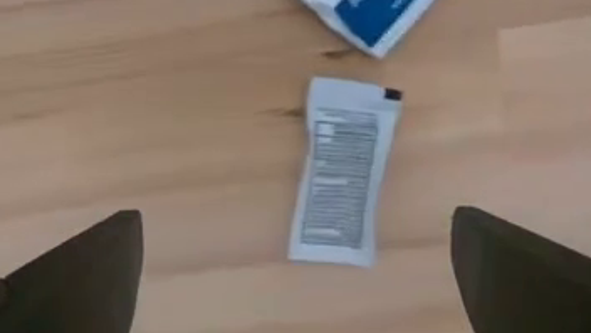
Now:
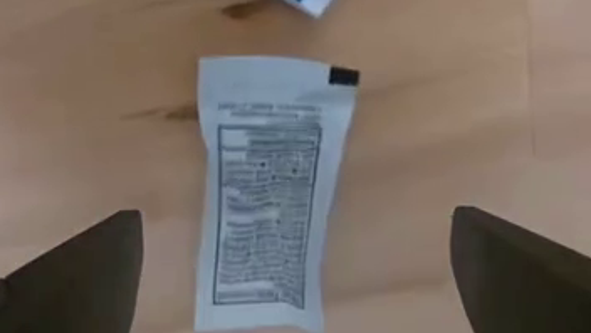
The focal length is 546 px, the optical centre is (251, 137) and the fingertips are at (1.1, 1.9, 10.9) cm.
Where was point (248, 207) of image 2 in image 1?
[330, 174]
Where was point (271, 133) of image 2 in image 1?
[347, 128]
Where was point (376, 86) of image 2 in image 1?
[410, 104]
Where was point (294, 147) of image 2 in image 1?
[361, 137]
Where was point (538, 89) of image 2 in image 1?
[507, 115]
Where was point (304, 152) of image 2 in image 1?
[366, 141]
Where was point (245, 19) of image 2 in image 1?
[337, 59]
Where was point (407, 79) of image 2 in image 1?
[427, 103]
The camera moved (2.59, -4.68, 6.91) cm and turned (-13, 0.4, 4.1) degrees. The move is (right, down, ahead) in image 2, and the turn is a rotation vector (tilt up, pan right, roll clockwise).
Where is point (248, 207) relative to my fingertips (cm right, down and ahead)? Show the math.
In image 1: (330, 174)
Lens distortion: small
With the camera's turn undone = (330, 174) rotated by (13, -0.4, -4.1) degrees = (325, 44)
Disparity in y = 44 - 207 = -163 px
Pixels from centre = 44 - 137 = -93 px
Depth = (focal length · move down - pixels from centre · move ahead) / disparity = (546 · (-4.68) - (-93) · 6.91) / (-163) = (-2555.28 - (-642.63)) / (-163) = -1912.65 / (-163) = 11.7 cm
Right of the camera = (x - centre x) · depth / focal length = (248 - 251) · 11.7 / 546 = -0.1 cm
Down from the camera = (y - centre y) · depth / focal length = (207 - 137) · 11.7 / 546 = 1.5 cm
Offset = (right, down, depth) - fingertips = (-0.1, 1.5, 11.7) - (1.1, 1.9, 10.9) = (-1.2, -0.4, 0.8) cm
Between the fingers? maybe
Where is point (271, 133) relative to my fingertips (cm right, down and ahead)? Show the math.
In image 1: (347, 128)
Lens distortion: small
With the camera's turn undone = (347, 128) rotated by (13, -0.4, -4.1) degrees = (341, -5)
Disparity in y = -5 - 133 = -138 px
Pixels from centre = -5 - 137 = -142 px
Depth = (focal length · move down - pixels from centre · move ahead) / disparity = (546 · (-4.68) - (-142) · 6.91) / (-138) = (-2555.28 - (-981.22)) / (-138) = -1574.06 / (-138) = 11.4 cm
Right of the camera = (x - centre x) · depth / focal length = (271 - 251) · 11.4 / 546 = 0.4 cm
Down from the camera = (y - centre y) · depth / focal length = (133 - 137) · 11.4 / 546 = -0.1 cm
Offset = (right, down, depth) - fingertips = (0.4, -0.1, 11.4) - (1.1, 1.9, 10.9) = (-0.7, -2.0, 0.5) cm
Between the fingers? maybe
